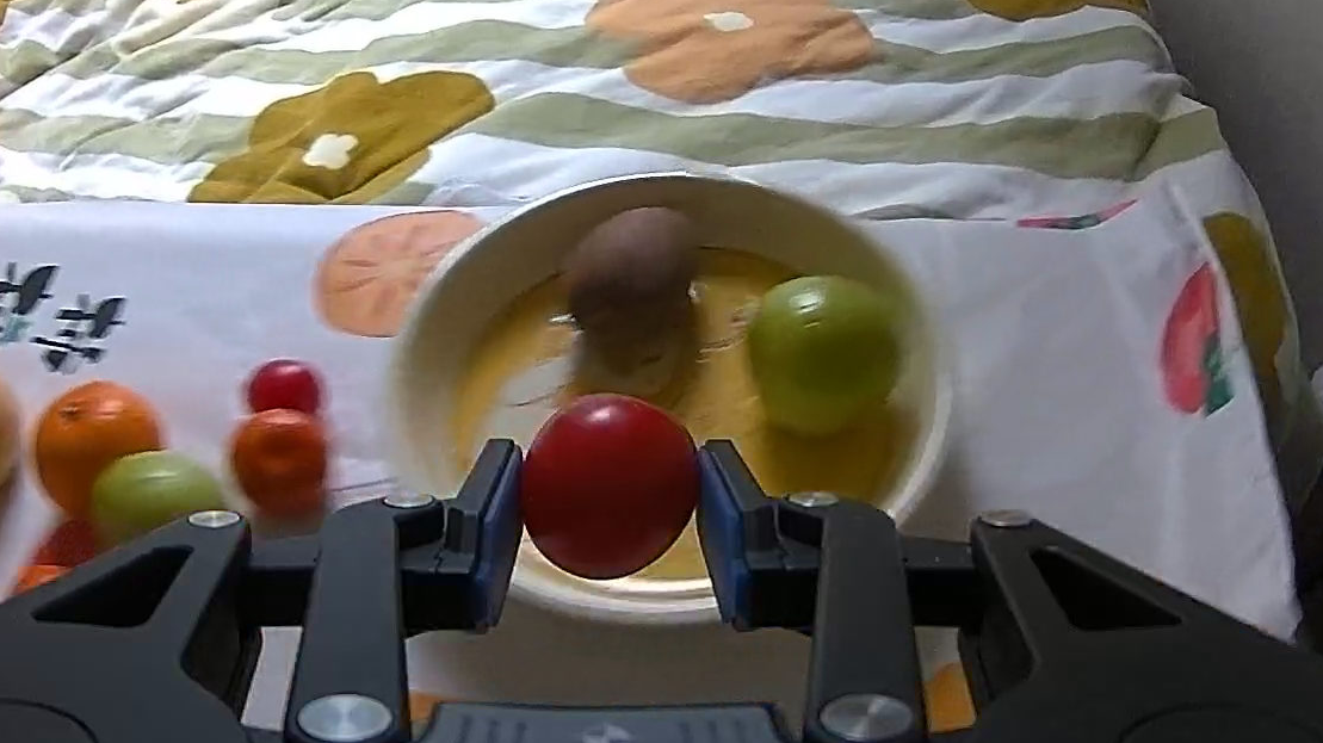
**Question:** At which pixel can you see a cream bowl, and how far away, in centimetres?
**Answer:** (x=931, y=425), 27.7 centimeters

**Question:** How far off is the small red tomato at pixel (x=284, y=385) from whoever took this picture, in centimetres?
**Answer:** 33.0 centimeters

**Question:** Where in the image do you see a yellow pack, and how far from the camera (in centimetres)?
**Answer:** Not in the image

